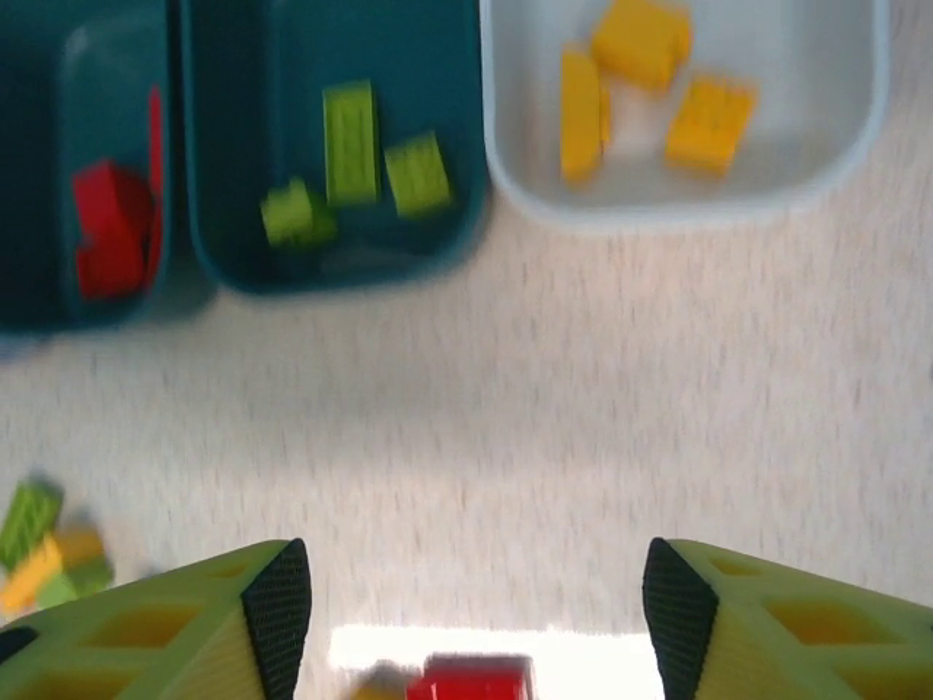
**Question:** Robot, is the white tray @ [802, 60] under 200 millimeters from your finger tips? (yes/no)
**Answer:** no

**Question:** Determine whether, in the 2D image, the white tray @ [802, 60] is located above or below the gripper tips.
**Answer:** above

